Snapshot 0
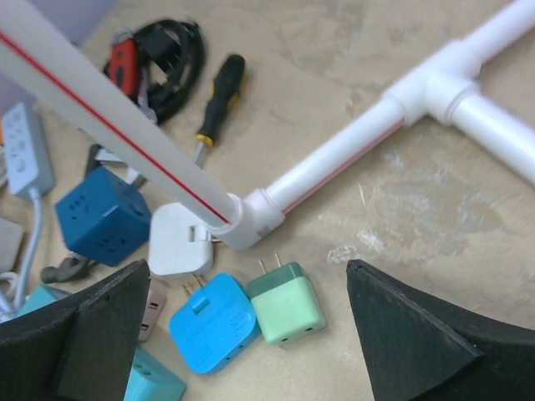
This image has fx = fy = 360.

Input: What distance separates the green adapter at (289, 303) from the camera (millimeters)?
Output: 240 millimeters
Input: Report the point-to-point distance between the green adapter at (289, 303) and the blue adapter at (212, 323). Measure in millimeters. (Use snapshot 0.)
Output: 62 millimeters
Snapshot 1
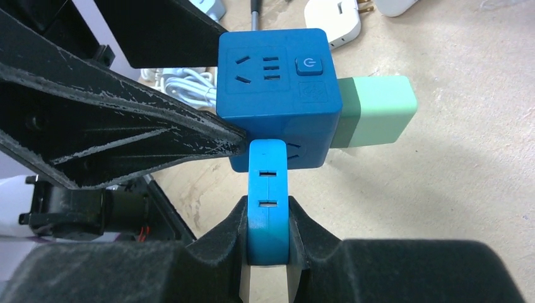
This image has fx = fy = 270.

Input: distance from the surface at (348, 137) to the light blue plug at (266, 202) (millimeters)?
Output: 71 millimeters
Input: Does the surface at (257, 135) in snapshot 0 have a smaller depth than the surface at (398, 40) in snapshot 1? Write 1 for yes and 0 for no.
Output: 0
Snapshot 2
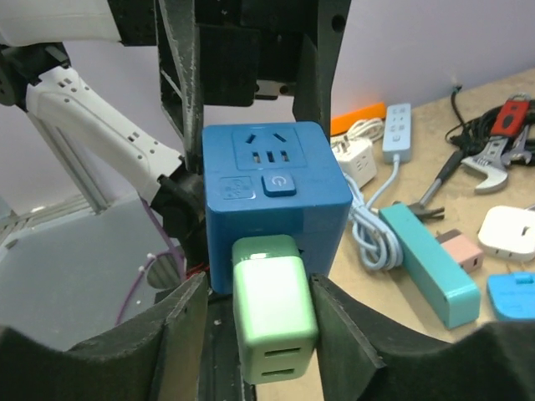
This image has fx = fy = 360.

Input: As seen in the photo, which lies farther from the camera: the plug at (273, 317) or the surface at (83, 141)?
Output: the surface at (83, 141)
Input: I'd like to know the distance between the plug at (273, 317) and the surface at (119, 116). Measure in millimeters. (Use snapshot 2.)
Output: 423 millimeters
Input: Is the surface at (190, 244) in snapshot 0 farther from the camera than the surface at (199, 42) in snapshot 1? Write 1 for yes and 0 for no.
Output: 1
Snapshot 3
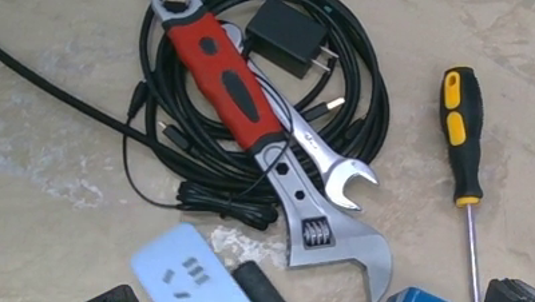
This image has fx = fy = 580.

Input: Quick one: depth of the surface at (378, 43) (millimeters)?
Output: 434 millimeters
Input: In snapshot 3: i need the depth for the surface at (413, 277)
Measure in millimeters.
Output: 371 millimeters
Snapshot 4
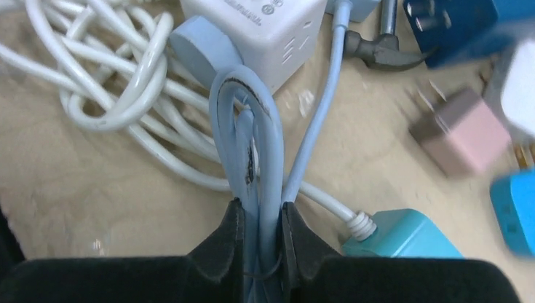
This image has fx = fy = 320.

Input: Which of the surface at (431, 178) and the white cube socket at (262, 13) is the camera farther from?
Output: the surface at (431, 178)
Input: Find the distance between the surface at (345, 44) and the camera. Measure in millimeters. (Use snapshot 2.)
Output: 697 millimeters
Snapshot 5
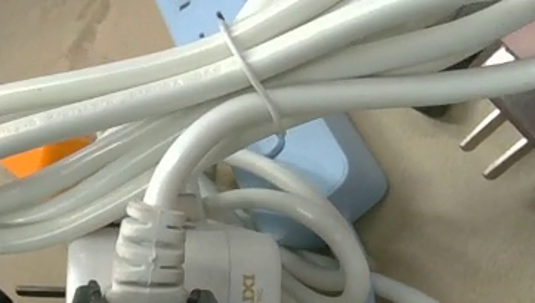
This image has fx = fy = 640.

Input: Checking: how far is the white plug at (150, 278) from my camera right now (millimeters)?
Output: 121 millimeters
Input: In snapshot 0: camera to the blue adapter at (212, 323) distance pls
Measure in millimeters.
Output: 262 millimeters
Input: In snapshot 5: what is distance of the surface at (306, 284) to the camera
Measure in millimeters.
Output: 205 millimeters
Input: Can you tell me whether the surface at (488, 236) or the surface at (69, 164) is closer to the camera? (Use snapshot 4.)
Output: the surface at (69, 164)
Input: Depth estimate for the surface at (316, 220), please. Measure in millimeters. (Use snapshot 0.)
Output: 287 millimeters
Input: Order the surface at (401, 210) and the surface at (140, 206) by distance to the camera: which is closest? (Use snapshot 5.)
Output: the surface at (140, 206)
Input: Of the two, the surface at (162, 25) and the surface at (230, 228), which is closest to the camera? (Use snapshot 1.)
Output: the surface at (230, 228)
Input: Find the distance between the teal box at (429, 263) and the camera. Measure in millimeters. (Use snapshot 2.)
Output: 369 millimeters
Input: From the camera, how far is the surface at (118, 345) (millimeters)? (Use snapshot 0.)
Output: 110 millimeters
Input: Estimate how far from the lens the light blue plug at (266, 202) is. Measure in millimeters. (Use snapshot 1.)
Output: 110 millimeters
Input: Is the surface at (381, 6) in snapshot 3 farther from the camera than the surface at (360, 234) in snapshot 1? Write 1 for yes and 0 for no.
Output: 1
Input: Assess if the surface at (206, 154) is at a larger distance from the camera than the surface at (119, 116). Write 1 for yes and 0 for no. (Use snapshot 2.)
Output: 0
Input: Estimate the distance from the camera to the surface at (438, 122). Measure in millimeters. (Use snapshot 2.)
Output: 672 millimeters
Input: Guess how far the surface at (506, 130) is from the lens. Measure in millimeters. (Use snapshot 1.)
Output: 202 millimeters
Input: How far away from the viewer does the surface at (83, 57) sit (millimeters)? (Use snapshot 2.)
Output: 659 millimeters
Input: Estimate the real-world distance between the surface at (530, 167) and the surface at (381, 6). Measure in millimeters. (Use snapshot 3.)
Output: 168 millimeters
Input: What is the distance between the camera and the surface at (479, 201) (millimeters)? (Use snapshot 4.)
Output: 208 millimeters
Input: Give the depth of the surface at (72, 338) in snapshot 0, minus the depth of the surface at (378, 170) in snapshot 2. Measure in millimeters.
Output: -527 millimeters
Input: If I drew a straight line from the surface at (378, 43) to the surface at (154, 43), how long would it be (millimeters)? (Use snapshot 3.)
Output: 161 millimeters
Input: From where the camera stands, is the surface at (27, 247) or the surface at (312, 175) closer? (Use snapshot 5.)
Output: the surface at (27, 247)
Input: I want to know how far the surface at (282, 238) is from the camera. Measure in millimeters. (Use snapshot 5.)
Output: 221 millimeters
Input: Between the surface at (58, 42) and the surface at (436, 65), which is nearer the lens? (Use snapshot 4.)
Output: the surface at (58, 42)
